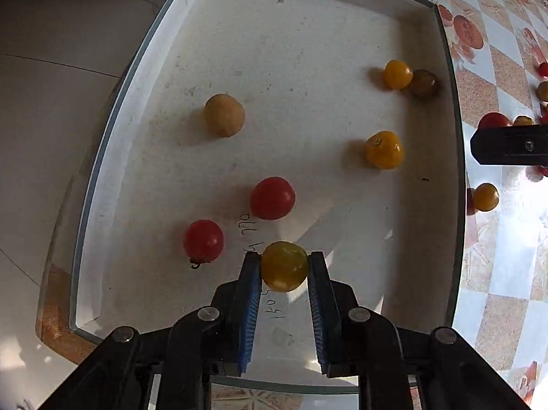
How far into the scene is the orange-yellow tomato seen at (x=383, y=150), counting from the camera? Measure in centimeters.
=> 16
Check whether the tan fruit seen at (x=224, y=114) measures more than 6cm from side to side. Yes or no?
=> no
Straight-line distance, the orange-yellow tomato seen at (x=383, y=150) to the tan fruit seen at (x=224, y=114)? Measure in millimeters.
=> 93
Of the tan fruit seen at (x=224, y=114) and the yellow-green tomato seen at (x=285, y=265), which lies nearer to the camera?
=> yellow-green tomato
